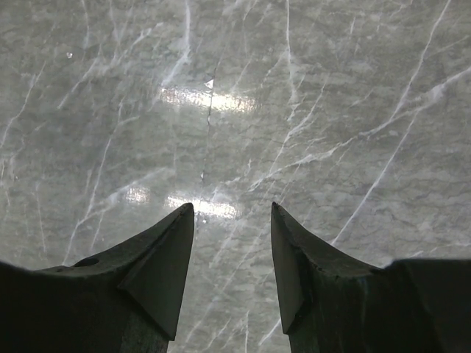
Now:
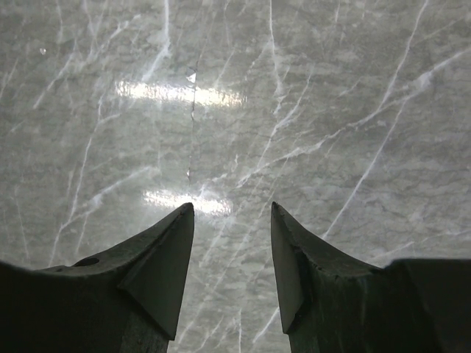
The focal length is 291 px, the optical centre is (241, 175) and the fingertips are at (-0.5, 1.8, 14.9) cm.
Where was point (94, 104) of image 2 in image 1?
[115, 106]
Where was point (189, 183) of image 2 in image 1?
[203, 185]
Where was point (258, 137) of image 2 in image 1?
[272, 143]
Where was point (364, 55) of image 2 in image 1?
[378, 66]
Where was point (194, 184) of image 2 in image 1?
[208, 187]
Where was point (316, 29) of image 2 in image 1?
[331, 40]
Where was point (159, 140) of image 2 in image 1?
[175, 143]
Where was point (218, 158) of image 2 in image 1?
[231, 162]
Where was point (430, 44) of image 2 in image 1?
[444, 57]
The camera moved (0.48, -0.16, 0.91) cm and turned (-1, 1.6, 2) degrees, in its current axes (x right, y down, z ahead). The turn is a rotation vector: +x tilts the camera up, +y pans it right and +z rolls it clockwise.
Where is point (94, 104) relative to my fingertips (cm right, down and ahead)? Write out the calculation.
In image 1: (115, 106)
Lens distortion: small
Corrected for the turn = (115, 106) rotated by (1, -1.6, -2) degrees = (102, 104)
Parallax in x = 102 − 94 = 8 px, too small to triangulate
Estimated depth ≈ 32.8 cm
Right of the camera = (x − centre x) × depth / focal length = (94 − 241) × 32.8 / 291 = -16.6 cm
Down from the camera = (y − centre y) × depth / focal length = (104 − 175) × 32.8 / 291 = -8.0 cm
From the fingertips = (right, down, depth) − fingertips = (-16.6, -8.0, 32.8) − (-0.5, 1.8, 14.9) = (-16.1, -9.8, 17.9) cm
Would the fingertips close on that exact spot? no
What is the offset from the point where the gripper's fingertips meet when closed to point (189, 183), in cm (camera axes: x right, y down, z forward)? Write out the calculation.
In image 1: (203, 185)
Lens distortion: small
Corrected for the turn = (203, 185) rotated by (1, -1.6, -2) degrees = (195, 181)
Parallax in x = 195 − 189 = 6 px, too small to triangulate
Estimated depth ≈ 33.1 cm
Right of the camera = (x − centre x) × depth / focal length = (189 − 241) × 33.1 / 291 = -5.9 cm
Down from the camera = (y − centre y) × depth / focal length = (183 − 175) × 33.1 / 291 = 0.9 cm
From the fingertips = (right, down, depth) − fingertips = (-5.9, 0.9, 33.1) − (-0.5, 1.8, 14.9) = (-5.4, -0.9, 18.2) cm
Would the fingertips close on that exact spot? no
